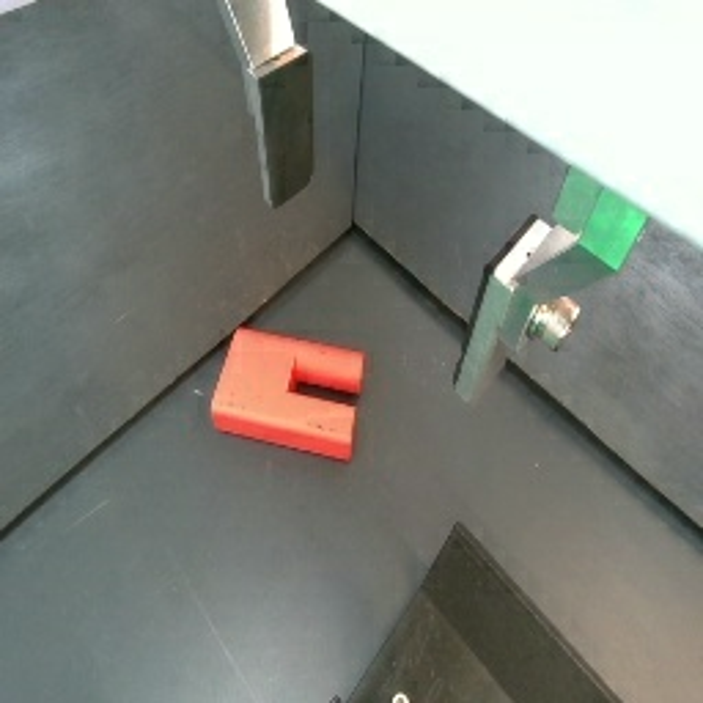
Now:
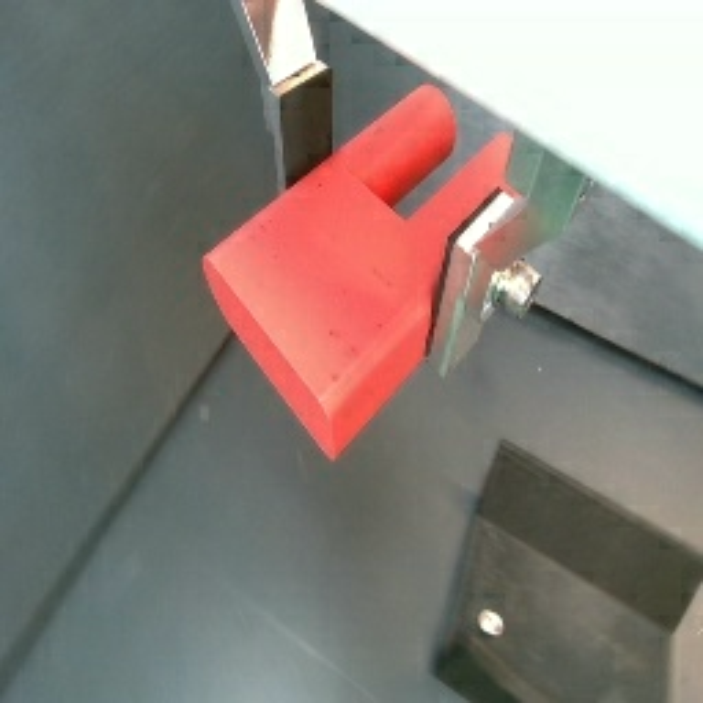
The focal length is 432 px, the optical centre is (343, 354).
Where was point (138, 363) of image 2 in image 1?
[145, 329]
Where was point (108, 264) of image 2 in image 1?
[135, 235]
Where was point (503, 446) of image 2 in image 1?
[456, 529]
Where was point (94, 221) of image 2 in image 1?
[130, 194]
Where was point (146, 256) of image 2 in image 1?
[171, 237]
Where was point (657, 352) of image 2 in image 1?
[681, 495]
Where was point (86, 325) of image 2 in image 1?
[105, 282]
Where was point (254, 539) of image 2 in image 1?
[205, 524]
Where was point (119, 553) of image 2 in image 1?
[93, 489]
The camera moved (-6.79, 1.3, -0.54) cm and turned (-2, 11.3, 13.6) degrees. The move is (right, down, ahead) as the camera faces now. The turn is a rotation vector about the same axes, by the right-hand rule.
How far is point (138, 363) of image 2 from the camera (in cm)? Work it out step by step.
Match in image 1: (145, 329)
Lens distortion: small
With the camera's turn undone = (145, 329) rotated by (2, -11.3, -13.6) degrees = (28, 374)
Shift in x = 28 - 138 = -110 px
Pixels from centre = 28 - 343 = -315 px
Depth = (focal length * move right - pixels from centre * move ahead) / shift = (432 * (-6.79) - (-315) * (-0.54)) / (-110) = (-2933.28 - 170.1) / (-110) = -3103.38 / (-110) = 28.2 cm
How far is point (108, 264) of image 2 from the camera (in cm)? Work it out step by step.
Match in image 1: (135, 235)
Lens distortion: small, but non-square pixels can throw off triangulation
Depth: about 27.9 cm
